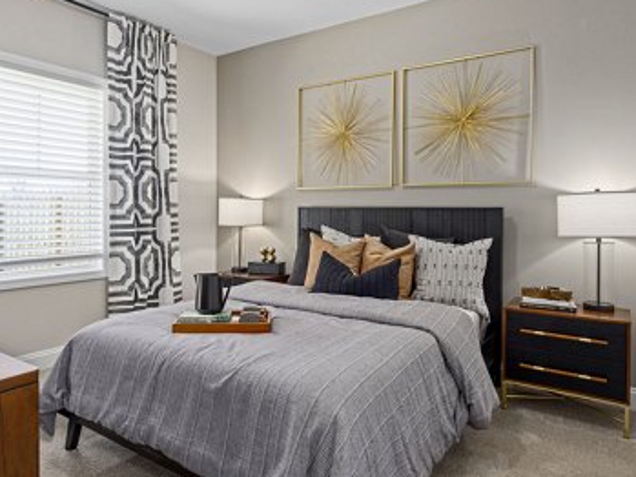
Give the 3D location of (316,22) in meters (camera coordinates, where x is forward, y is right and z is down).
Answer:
(4.01, -0.02, -1.78)

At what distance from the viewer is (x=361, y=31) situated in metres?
3.91

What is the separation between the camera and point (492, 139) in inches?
133

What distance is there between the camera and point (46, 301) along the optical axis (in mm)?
3460

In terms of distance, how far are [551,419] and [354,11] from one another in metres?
3.11

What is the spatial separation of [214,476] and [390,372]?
72cm

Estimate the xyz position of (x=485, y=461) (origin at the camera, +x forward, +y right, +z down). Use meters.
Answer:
(2.38, 0.78, 1.04)

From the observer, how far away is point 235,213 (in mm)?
4276

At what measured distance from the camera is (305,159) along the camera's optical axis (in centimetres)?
426

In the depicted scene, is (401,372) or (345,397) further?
(401,372)

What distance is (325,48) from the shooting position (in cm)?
411

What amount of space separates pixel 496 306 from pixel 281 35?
287 centimetres

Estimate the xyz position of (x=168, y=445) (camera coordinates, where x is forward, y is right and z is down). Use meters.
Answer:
(1.85, -0.56, 0.77)

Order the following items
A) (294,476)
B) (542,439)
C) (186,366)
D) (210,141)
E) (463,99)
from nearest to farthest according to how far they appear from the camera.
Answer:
(294,476)
(186,366)
(542,439)
(463,99)
(210,141)

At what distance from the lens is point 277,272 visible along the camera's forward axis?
4.15 m

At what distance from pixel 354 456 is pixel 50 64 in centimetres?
336

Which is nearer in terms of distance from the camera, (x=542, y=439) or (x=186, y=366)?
(x=186, y=366)

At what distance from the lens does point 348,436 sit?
152 centimetres

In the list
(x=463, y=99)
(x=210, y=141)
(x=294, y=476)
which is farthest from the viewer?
(x=210, y=141)

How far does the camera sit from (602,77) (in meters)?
3.02

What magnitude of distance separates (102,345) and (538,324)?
7.48 ft

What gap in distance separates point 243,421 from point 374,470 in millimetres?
453

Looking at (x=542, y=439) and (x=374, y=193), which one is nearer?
(x=542, y=439)
